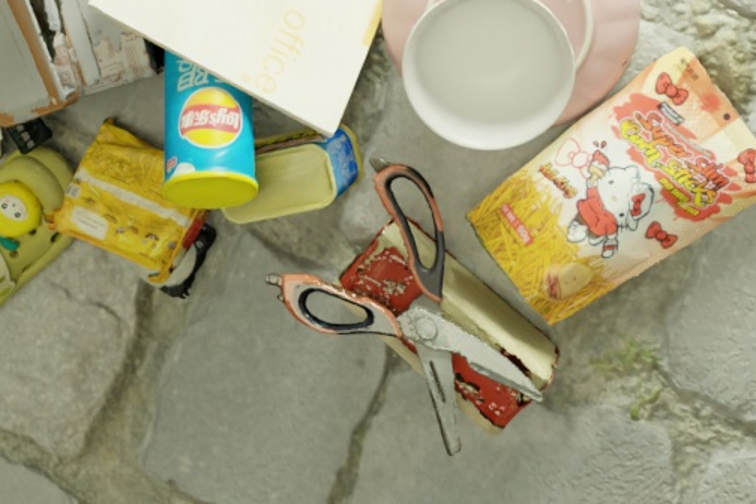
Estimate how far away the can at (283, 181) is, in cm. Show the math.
Edges: (222, 210), (353, 182)
Real size ≈ 10.7 cm
Size in pixels = √((353 − 222)² + (210 − 182)²) = 134 px
Focal length ≈ 1380 px
Depth = focal length × real size / size in pixels = 1380 × 10.7 / 134 = 110.2 cm
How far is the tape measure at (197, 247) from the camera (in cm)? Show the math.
Edges: (159, 289), (218, 232)
Real size ≈ 6.9 cm
Size in pixels = √((218 − 159)² + (289 − 232)²) = 82 px
Depth = focal length × real size / size in pixels = 1380 × 6.9 / 82 = 116.1 cm
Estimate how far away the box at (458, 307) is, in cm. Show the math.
Edges: (358, 254), (530, 403)
Real size ≈ 17.5 cm
Size in pixels = √((530 − 358)² + (403 − 254)²) = 228 px
Depth = focal length × real size / size in pixels = 1380 × 17.5 / 228 = 105.9 cm
